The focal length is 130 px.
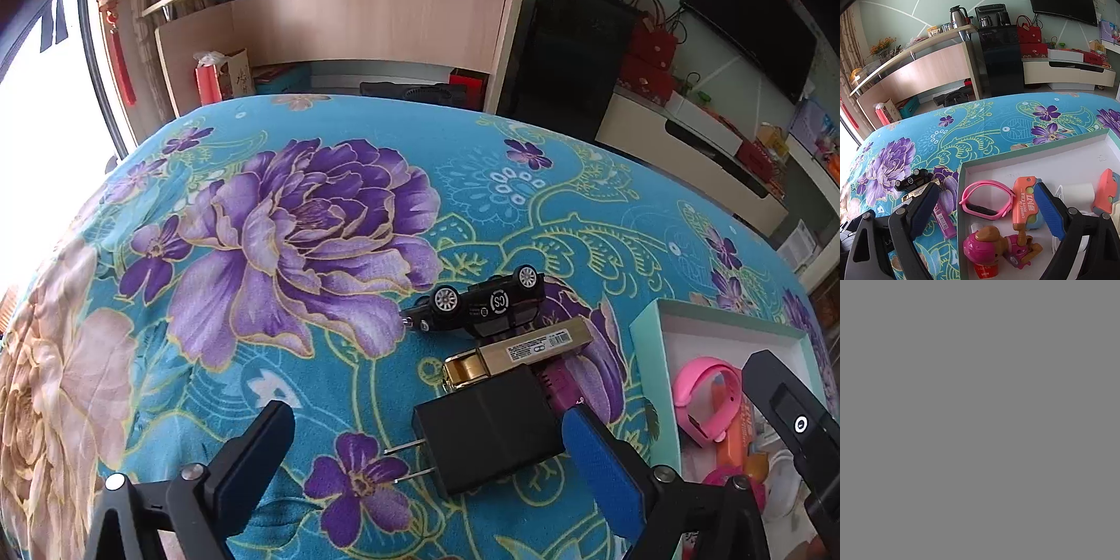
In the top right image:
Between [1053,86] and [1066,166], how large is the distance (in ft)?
4.421

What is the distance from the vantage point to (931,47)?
3.882 ft

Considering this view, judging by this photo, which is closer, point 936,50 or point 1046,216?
point 1046,216

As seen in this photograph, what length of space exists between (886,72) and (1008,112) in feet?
6.304

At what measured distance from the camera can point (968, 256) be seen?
3.37 inches

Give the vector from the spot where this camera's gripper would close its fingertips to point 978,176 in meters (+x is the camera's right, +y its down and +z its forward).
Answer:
(-0.009, 0.014, 0.079)

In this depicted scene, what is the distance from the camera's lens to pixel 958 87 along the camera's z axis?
4.908 ft

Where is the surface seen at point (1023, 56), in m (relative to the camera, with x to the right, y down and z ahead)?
(0.430, -0.864, 1.096)

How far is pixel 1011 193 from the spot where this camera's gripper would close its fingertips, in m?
0.037

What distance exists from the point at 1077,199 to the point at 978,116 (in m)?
0.264

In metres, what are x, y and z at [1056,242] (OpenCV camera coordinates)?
(0.086, 0.115, 0.097)

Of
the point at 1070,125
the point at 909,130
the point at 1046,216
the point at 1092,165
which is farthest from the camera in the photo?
the point at 909,130

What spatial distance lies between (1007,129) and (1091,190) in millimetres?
192

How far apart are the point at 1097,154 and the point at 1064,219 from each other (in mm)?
196

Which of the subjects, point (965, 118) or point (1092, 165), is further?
point (965, 118)

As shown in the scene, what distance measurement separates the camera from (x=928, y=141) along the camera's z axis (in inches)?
11.69

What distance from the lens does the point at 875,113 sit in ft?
3.692

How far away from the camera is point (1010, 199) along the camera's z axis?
13.9 cm

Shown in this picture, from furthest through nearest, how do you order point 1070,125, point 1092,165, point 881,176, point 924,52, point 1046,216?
point 924,52 → point 881,176 → point 1070,125 → point 1092,165 → point 1046,216

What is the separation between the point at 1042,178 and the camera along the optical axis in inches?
6.85

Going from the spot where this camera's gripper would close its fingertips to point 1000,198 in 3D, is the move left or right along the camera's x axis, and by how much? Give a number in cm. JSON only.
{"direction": "right", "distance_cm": 2.1}

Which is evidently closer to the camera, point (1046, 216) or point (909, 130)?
point (1046, 216)

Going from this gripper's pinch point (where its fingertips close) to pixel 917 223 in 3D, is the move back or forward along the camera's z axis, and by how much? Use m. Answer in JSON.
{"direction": "back", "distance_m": 0.062}

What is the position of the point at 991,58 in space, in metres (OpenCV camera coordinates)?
(0.093, -0.708, 0.981)

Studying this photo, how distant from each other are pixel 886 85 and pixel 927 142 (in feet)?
5.240

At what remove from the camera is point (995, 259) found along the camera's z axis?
0.080 m

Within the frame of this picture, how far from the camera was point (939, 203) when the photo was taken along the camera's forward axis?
180mm
